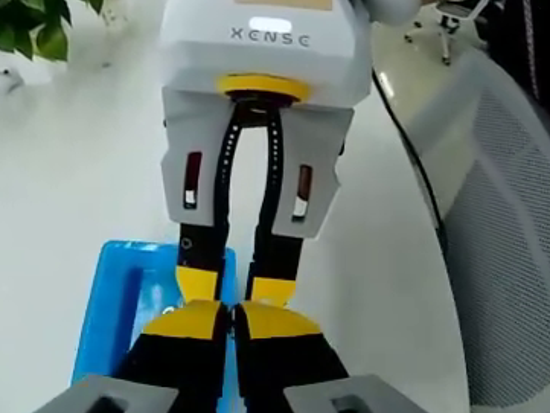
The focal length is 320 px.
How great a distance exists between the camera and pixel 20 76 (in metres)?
0.47

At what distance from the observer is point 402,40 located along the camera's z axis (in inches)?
78.22

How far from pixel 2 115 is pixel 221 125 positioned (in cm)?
59.4

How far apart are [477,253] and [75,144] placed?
1.821 feet

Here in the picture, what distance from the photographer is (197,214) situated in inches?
5.97

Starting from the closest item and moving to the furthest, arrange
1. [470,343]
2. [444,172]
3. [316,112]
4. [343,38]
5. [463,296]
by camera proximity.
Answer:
[343,38] < [316,112] < [470,343] < [463,296] < [444,172]

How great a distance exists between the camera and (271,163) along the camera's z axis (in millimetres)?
153

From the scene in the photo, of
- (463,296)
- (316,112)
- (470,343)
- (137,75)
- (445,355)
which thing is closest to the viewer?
(316,112)

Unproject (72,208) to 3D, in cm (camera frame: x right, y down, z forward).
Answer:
(-24.6, 1.0, 34.0)

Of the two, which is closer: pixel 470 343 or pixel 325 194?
pixel 325 194

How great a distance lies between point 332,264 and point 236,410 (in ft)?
0.55

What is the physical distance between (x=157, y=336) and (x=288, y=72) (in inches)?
3.24

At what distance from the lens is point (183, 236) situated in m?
0.15

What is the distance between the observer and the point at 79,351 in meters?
0.21

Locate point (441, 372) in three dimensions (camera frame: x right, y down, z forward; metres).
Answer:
(0.164, 0.165, 0.251)

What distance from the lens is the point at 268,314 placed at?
109 mm

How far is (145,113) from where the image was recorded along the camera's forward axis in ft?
1.42

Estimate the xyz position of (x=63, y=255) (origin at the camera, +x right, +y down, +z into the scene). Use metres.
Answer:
(-0.235, 0.065, 0.305)

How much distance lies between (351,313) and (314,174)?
188mm

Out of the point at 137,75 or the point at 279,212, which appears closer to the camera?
the point at 279,212

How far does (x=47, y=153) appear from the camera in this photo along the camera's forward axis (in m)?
0.39

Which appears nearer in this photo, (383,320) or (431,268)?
(383,320)

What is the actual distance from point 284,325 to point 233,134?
0.281ft
